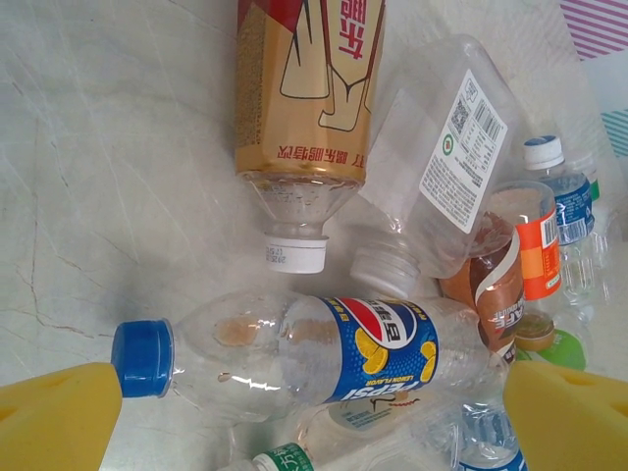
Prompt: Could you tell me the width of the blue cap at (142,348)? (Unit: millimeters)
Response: 24 mm

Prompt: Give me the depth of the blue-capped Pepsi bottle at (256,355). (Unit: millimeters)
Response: 164 mm

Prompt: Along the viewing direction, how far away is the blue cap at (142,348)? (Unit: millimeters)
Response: 149 mm

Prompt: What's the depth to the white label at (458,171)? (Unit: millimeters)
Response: 240 mm

